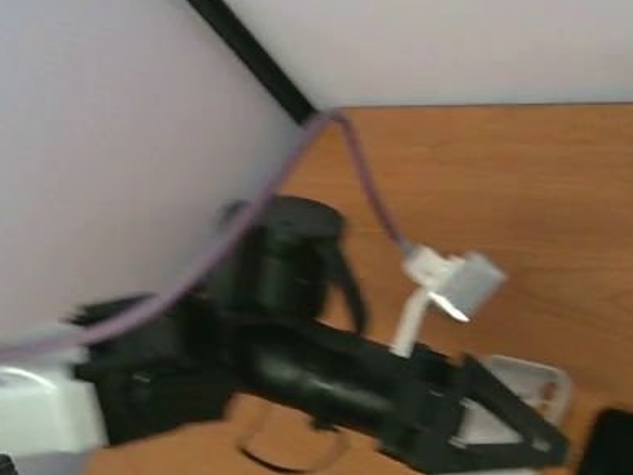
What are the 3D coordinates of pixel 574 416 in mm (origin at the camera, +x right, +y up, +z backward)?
(184, -128, -446)

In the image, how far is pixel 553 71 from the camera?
62.0 cm

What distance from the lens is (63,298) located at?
0.811 meters

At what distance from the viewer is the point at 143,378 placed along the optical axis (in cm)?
33.3

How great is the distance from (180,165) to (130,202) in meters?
0.086

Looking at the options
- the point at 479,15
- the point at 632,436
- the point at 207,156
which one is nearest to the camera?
the point at 632,436

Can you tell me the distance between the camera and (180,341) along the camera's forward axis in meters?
0.349

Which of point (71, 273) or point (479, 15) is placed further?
point (71, 273)

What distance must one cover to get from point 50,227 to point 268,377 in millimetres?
520

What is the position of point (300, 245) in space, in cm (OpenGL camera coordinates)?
(-0.9, -0.5, -34.3)

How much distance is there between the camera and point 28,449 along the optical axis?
1.097ft

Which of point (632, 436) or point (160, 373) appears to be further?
point (632, 436)

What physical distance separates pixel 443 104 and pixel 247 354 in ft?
1.636

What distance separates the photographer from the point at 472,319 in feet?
1.813

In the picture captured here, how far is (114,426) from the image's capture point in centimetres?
34.4

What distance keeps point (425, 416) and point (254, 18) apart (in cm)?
66.9

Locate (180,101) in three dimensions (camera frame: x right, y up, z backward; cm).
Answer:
(-18.1, 18.1, -87.4)

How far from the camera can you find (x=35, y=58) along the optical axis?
757 millimetres

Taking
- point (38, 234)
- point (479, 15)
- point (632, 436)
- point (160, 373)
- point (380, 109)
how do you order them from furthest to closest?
point (380, 109)
point (38, 234)
point (479, 15)
point (632, 436)
point (160, 373)

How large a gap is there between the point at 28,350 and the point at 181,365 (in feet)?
0.264

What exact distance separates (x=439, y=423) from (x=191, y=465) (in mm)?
412

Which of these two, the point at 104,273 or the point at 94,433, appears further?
the point at 104,273

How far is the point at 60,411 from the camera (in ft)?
1.079
